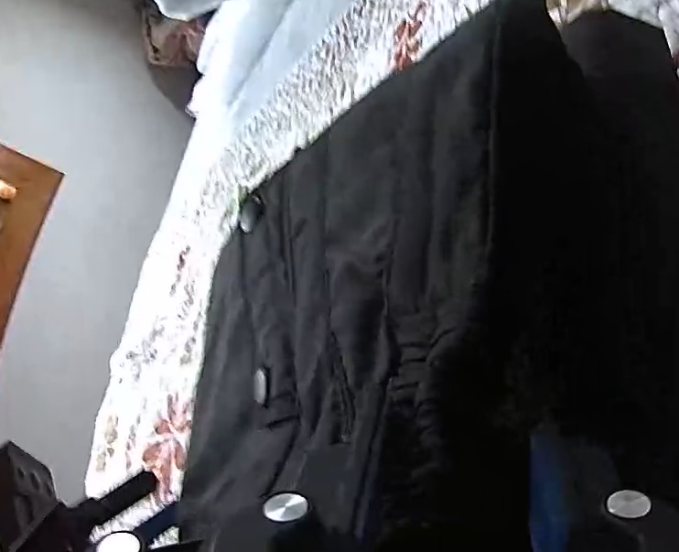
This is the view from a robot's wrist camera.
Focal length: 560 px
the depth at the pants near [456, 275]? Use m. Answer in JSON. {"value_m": 0.137}
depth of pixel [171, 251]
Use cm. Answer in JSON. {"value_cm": 109.3}
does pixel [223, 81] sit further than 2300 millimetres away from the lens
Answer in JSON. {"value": false}
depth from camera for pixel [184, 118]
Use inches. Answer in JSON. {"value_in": 87.0}
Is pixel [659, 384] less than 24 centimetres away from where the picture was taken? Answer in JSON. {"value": true}
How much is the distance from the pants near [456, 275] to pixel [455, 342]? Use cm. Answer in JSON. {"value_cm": 1.8}
